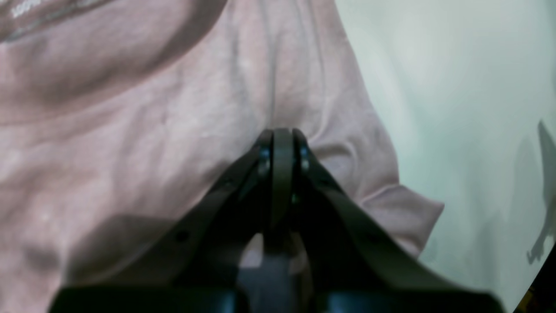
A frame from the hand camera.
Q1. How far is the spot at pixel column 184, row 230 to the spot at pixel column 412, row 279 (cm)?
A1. 6 cm

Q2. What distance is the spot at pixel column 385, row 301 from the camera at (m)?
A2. 0.04 m

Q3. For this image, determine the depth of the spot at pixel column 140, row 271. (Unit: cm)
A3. 5 cm

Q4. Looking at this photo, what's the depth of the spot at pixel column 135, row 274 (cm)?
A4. 5 cm

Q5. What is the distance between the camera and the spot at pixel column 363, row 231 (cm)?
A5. 6 cm

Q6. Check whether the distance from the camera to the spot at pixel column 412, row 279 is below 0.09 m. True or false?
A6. true

